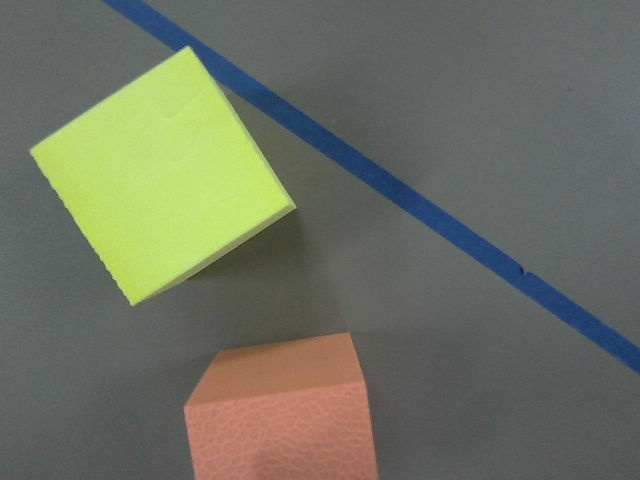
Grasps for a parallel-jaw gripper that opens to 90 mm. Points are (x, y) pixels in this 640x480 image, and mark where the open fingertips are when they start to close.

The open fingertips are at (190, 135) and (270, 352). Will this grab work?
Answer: No

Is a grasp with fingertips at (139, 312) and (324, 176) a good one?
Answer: Yes

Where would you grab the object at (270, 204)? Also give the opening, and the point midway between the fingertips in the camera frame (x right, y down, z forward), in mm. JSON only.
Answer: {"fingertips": [[136, 306], [312, 151]], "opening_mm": 90, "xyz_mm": [-37, -4, 176]}

